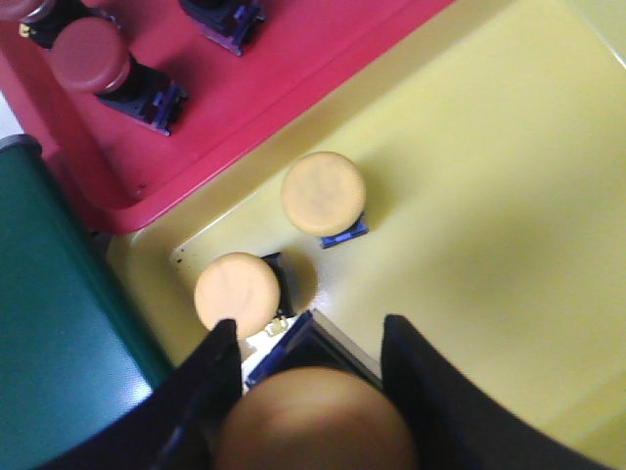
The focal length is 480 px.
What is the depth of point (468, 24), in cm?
28.4
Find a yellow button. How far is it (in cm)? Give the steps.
Location: (323, 193)
Endpoints: (294, 223), (353, 163)
Size in pixels = √((353 − 294)² + (223 − 163)²) = 84 px
Physical size ≈ 3.8 cm
Distance = focal length × physical size / size in pixels = 480 × 3.8 / 84 = 21.7 cm
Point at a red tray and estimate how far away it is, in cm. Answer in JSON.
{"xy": [122, 173], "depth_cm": 30.9}
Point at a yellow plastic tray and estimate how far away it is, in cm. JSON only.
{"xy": [483, 131], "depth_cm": 28.3}
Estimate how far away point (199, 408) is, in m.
0.08
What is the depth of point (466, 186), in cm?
28.1
